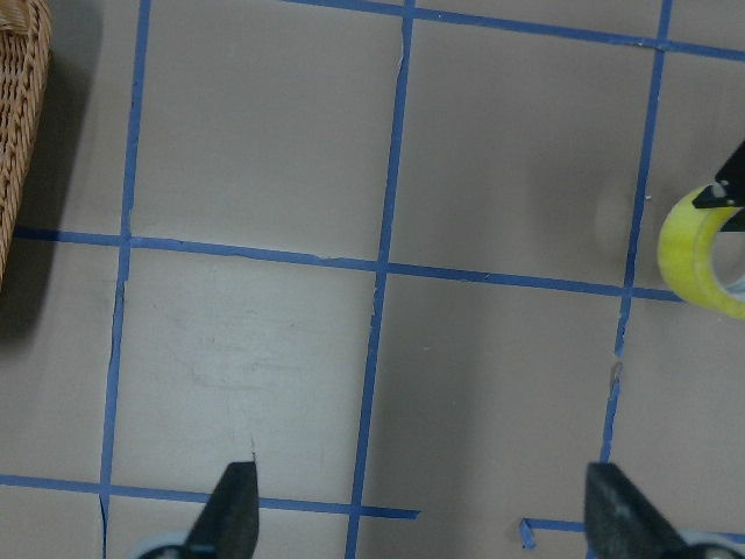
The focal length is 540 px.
The TCP must translate sideways to align with the tape located at (x=689, y=232), by 23 cm right.
The axial distance from the jaws to the tape located at (x=689, y=232) is 27 cm.
In my own camera frame, to point at the tape located at (x=689, y=232) I have to go up.
